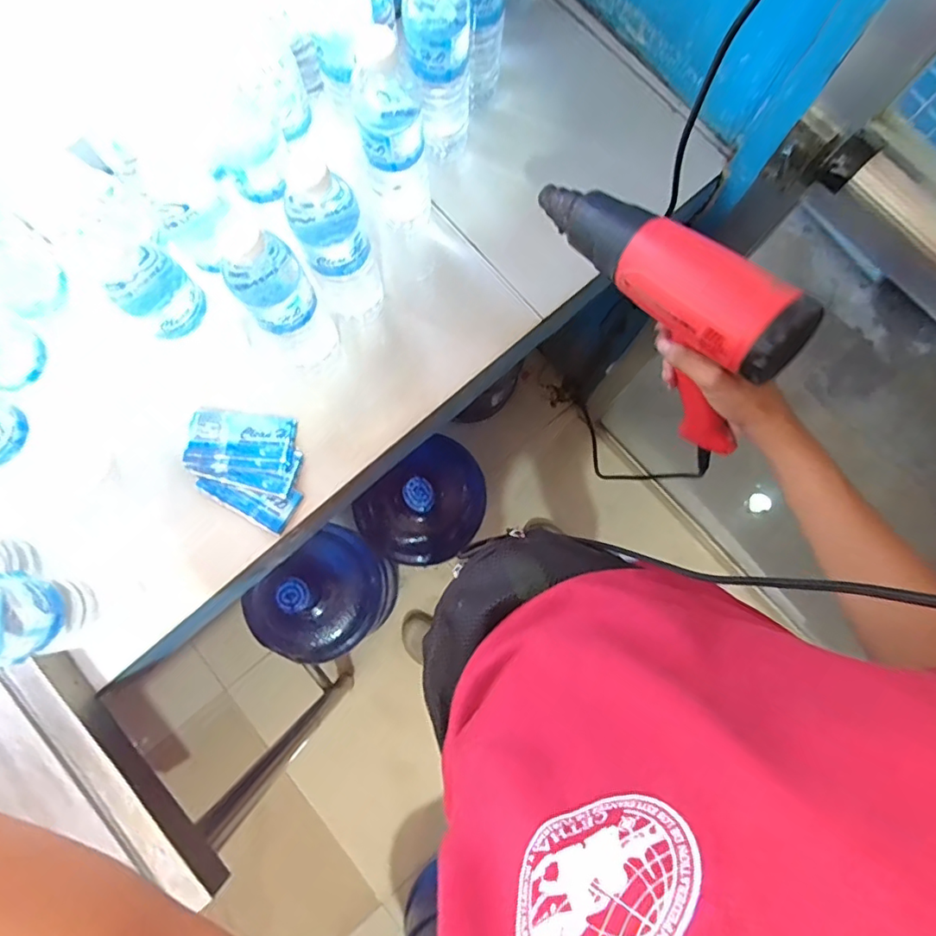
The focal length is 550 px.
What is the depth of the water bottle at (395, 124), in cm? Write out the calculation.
Opposite edges: (366, 27), (415, 223)
True size ≈ 19.4 cm
Apparent size = sqrt((415 - 366)^2 + (223 - 27)^2) = 202 px
Depth = focal length * true size / apparent size = 550 * 19.4 / 202 = 52.8 cm
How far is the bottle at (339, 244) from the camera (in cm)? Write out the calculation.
Opposite edges: (301, 149), (359, 318)
True size ≈ 16.1 cm
Apparent size = sqrt((359 - 301)^2 + (318 - 149)^2) = 179 px
Depth = focal length * true size / apparent size = 550 * 16.1 / 179 = 49.5 cm
